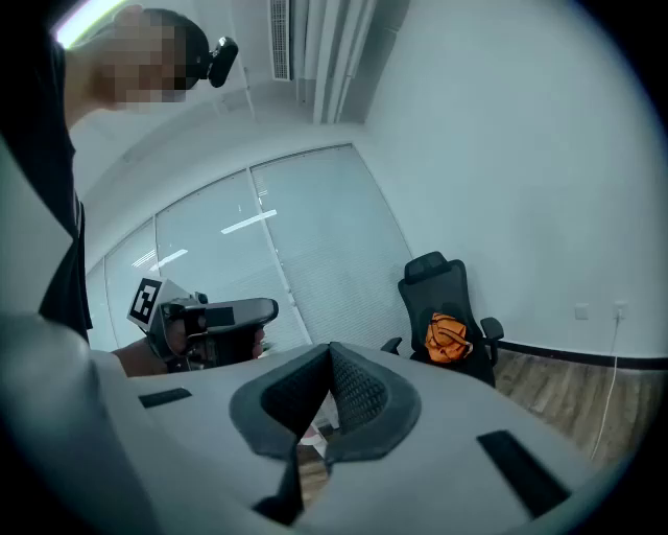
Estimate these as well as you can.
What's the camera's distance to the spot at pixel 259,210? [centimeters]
120.7 centimeters.
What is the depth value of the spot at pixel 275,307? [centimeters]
17.4 centimeters.
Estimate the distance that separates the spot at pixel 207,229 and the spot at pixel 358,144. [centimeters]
171.3 centimeters.
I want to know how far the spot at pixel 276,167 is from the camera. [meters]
1.297 meters.
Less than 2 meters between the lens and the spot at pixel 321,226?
Yes.
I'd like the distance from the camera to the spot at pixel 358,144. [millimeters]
1447 millimeters.
